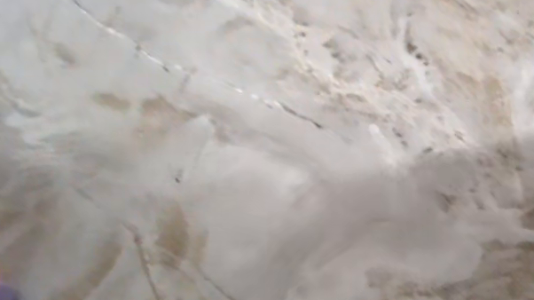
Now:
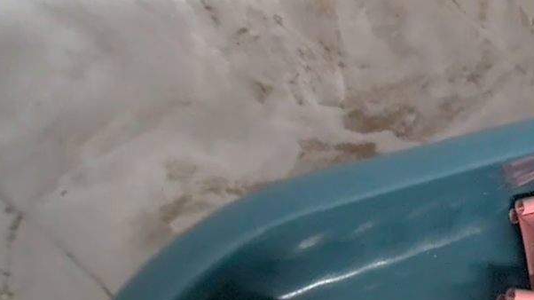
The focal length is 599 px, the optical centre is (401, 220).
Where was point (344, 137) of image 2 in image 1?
[523, 236]
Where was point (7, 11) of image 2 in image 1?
[249, 162]
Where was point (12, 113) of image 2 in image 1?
[253, 241]
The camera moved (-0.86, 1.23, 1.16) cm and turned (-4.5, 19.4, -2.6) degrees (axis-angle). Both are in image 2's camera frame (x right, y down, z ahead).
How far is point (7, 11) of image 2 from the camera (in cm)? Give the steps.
Match in image 1: (249, 162)
Lens distortion: small, but non-square pixels can throw off triangulation
Depth ≈ 13.1 cm
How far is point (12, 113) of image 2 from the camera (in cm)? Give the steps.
Match in image 1: (253, 241)
Lens distortion: small, but non-square pixels can throw off triangulation
Depth ≈ 13.0 cm
